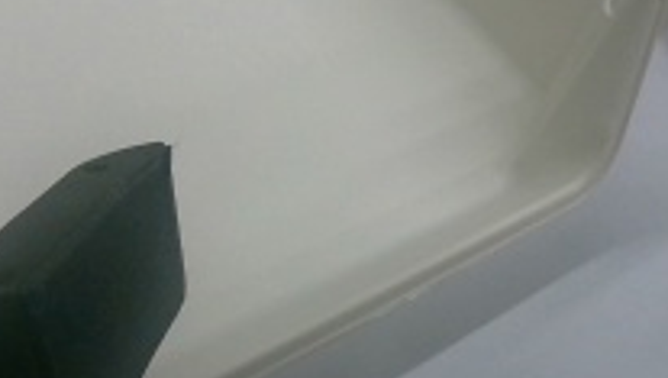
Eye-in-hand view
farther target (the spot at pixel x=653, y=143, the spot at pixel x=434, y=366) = the spot at pixel x=653, y=143
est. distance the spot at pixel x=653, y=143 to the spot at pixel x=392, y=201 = 10.2cm
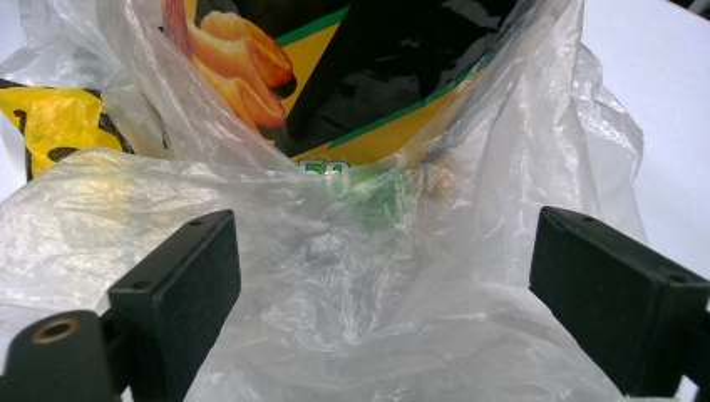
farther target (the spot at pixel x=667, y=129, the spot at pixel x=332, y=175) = the spot at pixel x=667, y=129
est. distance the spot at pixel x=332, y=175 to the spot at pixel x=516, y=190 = 9.4cm
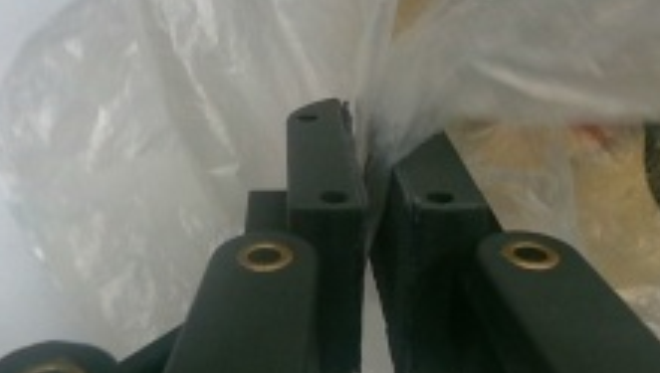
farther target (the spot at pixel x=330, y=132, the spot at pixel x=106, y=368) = the spot at pixel x=330, y=132
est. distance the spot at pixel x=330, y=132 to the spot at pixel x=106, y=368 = 5.3cm
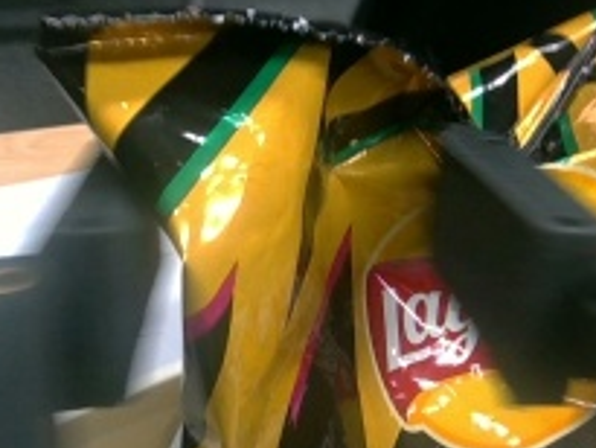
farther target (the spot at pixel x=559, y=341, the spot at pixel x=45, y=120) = the spot at pixel x=45, y=120
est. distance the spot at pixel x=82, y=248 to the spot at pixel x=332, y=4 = 262.8cm
